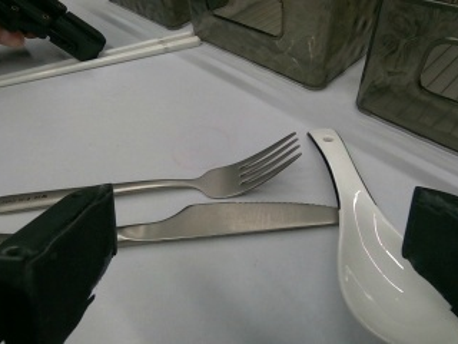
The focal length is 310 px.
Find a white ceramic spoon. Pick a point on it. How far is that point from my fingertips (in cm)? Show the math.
Where the fingertips would meet: pixel (251, 196), depth ≈ 11.2 cm
White ceramic spoon: pixel (397, 304), depth ≈ 12.0 cm
Forward = object depth - fingertip depth = 12.0 - 11.2 = 0.8 cm
Right of the fingertips ≈ 5.8 cm
Down from the fingertips ≈ 4.3 cm
Distance = √(forward² + right² + down²) = √(0.8² + 5.8² + 4.3²) = 7.3 cm
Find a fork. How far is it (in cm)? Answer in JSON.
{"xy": [228, 181], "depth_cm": 18.2}
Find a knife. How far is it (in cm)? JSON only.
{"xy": [208, 220], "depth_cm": 16.7}
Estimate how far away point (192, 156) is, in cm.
20.1
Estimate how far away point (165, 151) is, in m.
0.208
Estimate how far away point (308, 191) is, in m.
0.174
